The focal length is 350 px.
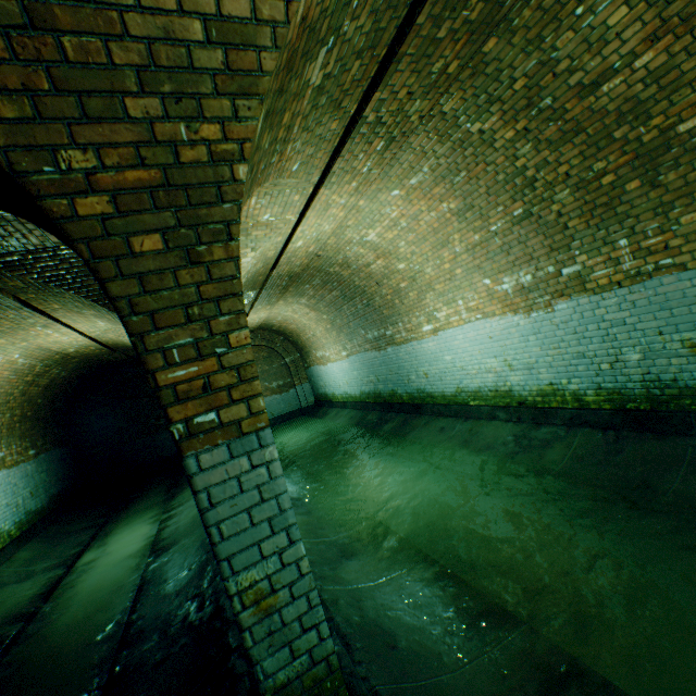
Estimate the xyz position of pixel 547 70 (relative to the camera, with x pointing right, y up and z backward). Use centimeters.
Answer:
(192, 267, -335)

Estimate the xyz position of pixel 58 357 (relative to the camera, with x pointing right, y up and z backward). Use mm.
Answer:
(-7938, -253, -9531)

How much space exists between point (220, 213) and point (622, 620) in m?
3.95

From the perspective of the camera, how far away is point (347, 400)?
44.1ft

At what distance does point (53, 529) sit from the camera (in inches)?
364

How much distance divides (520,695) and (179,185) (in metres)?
3.55

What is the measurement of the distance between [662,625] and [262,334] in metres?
15.7

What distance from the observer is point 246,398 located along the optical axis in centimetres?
188

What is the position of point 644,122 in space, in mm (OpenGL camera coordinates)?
(2881, 2194, -3383)

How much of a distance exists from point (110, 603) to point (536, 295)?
7934mm

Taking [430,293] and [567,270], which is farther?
[430,293]

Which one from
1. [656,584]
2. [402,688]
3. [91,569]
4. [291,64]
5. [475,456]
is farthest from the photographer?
[91,569]

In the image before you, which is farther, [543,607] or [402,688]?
[543,607]

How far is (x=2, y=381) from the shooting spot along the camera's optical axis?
8109mm

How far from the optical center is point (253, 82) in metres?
1.69

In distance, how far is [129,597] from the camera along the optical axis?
5.23 metres

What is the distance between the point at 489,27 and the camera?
2.87 metres

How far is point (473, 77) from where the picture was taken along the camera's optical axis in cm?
349

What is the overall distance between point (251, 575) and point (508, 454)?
4913mm

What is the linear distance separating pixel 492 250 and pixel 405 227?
158 cm

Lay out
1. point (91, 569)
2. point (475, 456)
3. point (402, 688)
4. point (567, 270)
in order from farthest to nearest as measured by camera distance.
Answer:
point (91, 569) → point (475, 456) → point (567, 270) → point (402, 688)

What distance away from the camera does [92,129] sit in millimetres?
1481

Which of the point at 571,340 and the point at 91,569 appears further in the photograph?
the point at 91,569
